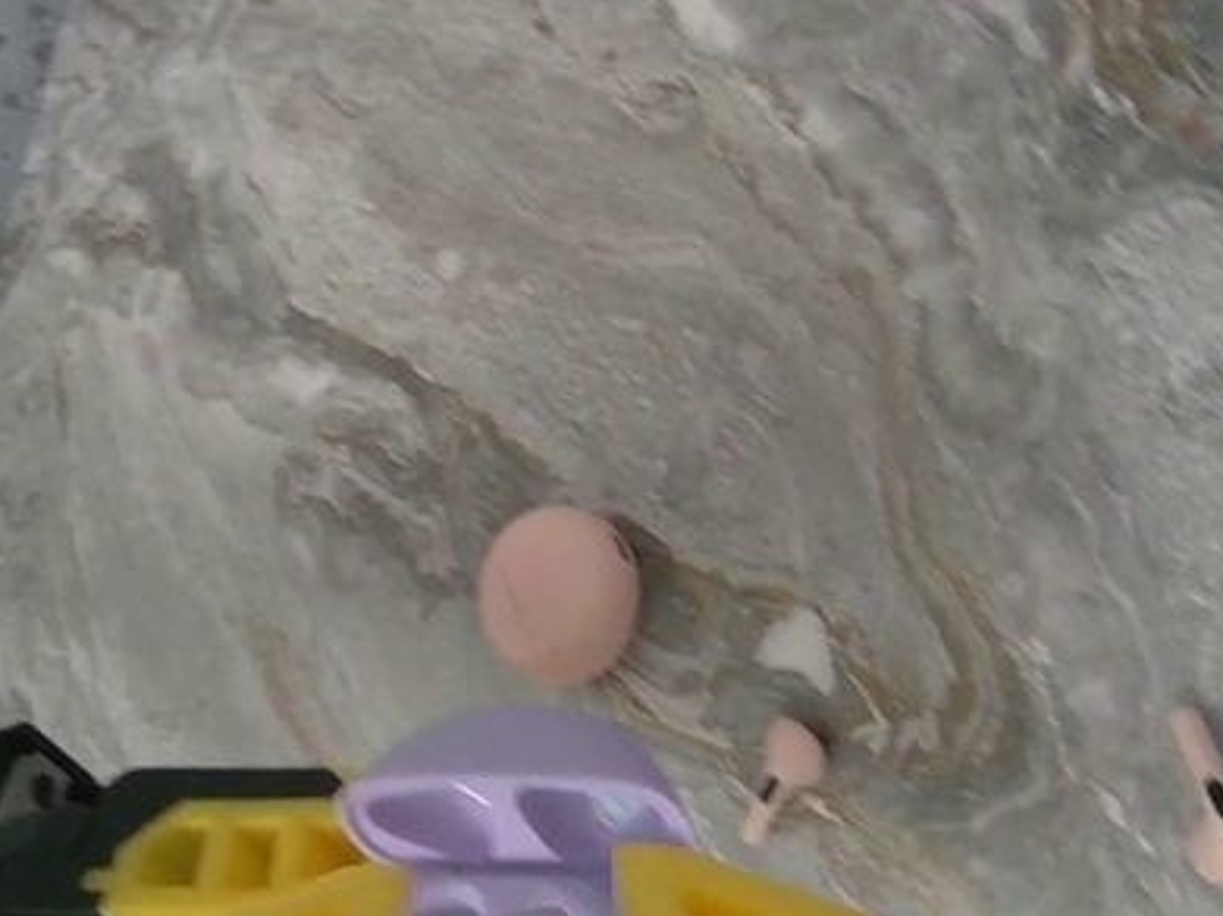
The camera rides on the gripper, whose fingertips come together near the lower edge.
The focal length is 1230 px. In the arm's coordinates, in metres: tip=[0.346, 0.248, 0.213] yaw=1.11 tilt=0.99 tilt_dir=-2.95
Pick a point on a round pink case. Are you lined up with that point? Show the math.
Round pink case: pixel (556, 591)
Spot straight below the gripper: (510, 910)
Offset right in the image: about -0.145 m (measured in the arm's xy plane; from this camera angle, the point appears right of the landing spot)
Offset up in the image: about 0.063 m
Image right, in the arm's axes = (cos(yaw), sin(yaw)) = (cos(1.11), sin(1.11)) = (0.445, 0.896)
Image up, in the arm's axes = (-sin(yaw), cos(yaw)) = (-0.896, 0.445)
Move = offset right * image right + offset up * image up = -0.145 * (0.445, 0.896) + 0.063 * (-0.896, 0.445) = (-0.121, -0.102) m
New position = tip + move = (0.346, 0.248) + (-0.121, -0.102) = (0.225, 0.146) m
Length of the move = sqrt((-0.121)^2 + (-0.102)^2) = 0.158 m
Lined up (within 0.02 m)? 0.158 >= 0.02, so no
